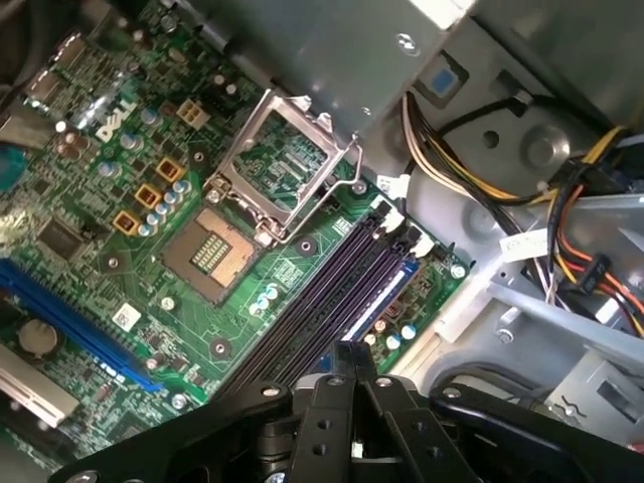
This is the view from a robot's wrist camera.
> Sorting the image centre and the bare processor socket by x descending, which comes first, the centre or the object? Answer in JSON.
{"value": "the centre"}
> If the wrist turned the camera toward the bare processor socket, would it be turning right or left? Answer in JSON.
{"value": "left"}
> Stitching this image onto the right end of a panorama, would the green motherboard at 131,252 sit nearer the stitch line than the far edge? Answer in JSON.
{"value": "yes"}
